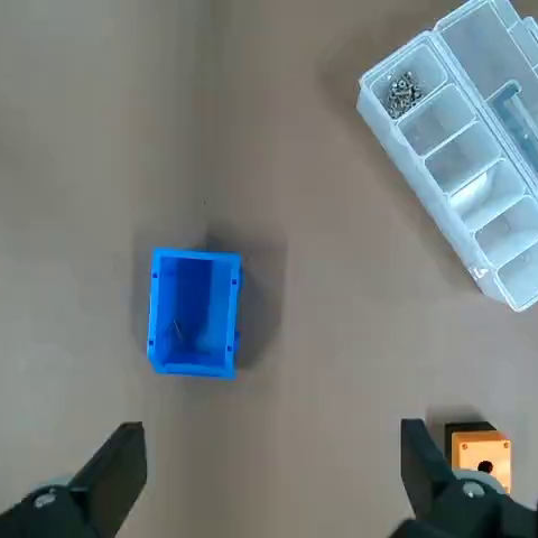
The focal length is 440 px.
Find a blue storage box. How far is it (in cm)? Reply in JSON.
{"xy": [193, 339], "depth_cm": 64.2}
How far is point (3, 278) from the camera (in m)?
0.633
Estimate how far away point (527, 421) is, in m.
0.653
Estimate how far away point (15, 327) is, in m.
0.637
